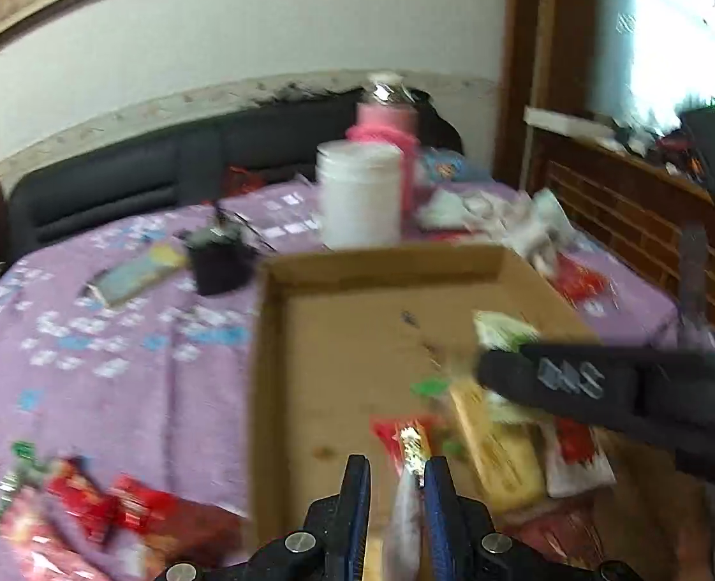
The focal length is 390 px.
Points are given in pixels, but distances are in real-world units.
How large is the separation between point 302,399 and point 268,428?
3.8cm

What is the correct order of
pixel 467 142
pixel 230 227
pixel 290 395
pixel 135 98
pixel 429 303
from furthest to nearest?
pixel 467 142
pixel 135 98
pixel 230 227
pixel 429 303
pixel 290 395

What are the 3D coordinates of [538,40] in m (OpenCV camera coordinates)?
(0.677, -1.062, 1.236)

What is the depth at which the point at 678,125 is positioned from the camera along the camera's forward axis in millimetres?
816

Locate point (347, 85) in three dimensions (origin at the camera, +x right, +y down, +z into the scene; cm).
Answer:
(-5.7, -86.8, 149.1)

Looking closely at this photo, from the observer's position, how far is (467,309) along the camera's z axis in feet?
1.00

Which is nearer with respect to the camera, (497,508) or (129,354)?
(497,508)

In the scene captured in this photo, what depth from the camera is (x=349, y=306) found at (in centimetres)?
30.8

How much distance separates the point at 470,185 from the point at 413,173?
0.19 metres

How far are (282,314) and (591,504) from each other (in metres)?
0.25

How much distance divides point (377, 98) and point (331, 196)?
0.16m

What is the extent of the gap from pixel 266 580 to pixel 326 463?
134 mm

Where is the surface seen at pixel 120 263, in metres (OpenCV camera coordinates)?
(-0.294, -0.047, 0.425)

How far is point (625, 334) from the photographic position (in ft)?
0.93

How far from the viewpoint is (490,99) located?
64.26 inches

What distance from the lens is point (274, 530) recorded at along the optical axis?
0.14m

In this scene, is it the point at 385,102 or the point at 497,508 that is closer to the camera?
the point at 497,508

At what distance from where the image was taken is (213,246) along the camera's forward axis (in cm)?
33.1

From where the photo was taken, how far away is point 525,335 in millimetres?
179

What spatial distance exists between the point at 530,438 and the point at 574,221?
3.705ft

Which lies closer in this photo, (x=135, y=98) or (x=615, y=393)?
(x=615, y=393)

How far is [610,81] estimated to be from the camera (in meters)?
1.07

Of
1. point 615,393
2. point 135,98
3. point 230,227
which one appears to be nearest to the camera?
point 615,393
